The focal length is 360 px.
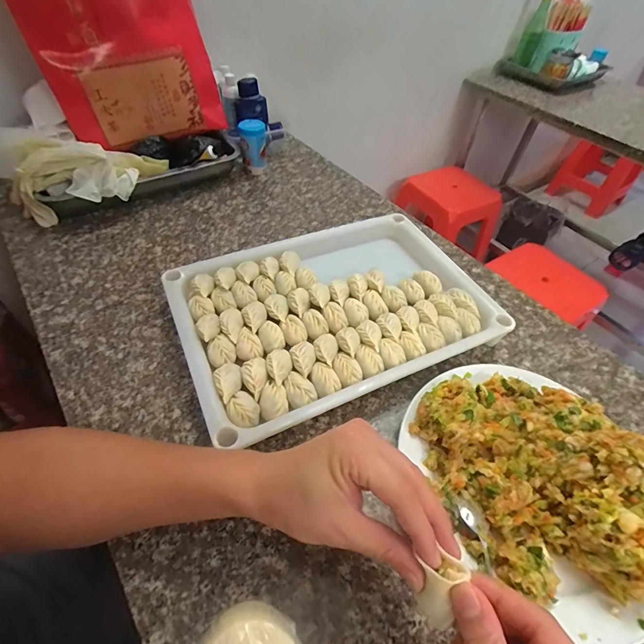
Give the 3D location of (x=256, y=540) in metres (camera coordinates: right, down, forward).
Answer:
(-0.058, 0.195, 0.318)

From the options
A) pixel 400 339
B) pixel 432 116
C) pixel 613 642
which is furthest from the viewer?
pixel 432 116

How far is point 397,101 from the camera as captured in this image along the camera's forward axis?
4.110ft

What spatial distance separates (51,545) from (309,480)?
0.723 feet

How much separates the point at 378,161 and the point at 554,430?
4.161ft

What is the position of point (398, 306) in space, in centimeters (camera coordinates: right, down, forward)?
(9.9, -2.0, 46.5)

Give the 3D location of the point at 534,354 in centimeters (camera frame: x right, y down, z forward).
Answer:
(28.3, 4.4, 47.4)

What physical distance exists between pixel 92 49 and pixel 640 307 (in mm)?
2084

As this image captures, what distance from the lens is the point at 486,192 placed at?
1274 millimetres

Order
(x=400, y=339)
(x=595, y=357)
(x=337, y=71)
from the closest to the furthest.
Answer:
1. (x=400, y=339)
2. (x=595, y=357)
3. (x=337, y=71)

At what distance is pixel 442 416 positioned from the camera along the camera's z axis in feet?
1.15

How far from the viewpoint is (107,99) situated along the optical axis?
1.996 feet

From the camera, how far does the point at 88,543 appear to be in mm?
291

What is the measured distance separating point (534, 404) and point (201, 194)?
2.070 feet

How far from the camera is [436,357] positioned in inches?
16.01

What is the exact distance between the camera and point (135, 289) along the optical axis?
50.8cm

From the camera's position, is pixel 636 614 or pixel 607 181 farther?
pixel 607 181

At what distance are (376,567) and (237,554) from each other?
12.2 cm

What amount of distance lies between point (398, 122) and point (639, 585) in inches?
55.09

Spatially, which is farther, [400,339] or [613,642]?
[400,339]

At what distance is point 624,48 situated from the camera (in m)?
1.73

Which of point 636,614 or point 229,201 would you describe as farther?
point 229,201

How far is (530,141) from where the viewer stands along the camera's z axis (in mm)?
1719
